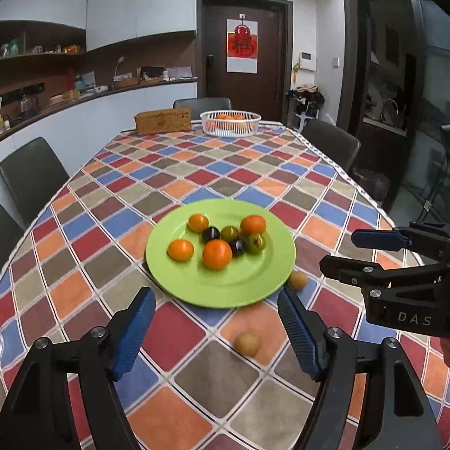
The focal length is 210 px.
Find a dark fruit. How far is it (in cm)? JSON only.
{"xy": [210, 233], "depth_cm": 31.7}
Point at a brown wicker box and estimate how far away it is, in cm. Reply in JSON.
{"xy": [163, 120], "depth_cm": 82.7}
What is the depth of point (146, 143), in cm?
75.5
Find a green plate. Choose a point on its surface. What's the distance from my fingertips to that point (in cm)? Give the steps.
Where the fingertips would meet: pixel (216, 290), depth ~ 13.1 cm
Green plate: pixel (250, 278), depth ~ 27.4 cm
Forward = object depth - fingertip depth = 27.4 - 13.1 = 14.3 cm
Right of the fingertips ~ 4.5 cm
Down from the fingertips ~ 2.3 cm
Total distance = sqrt(forward**2 + right**2 + down**2) = sqrt(14.3**2 + 4.5**2 + 2.3**2) = 15.2 cm
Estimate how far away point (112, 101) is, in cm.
150.7
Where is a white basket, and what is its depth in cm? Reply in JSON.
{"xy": [246, 127], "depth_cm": 79.1}
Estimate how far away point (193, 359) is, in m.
0.20
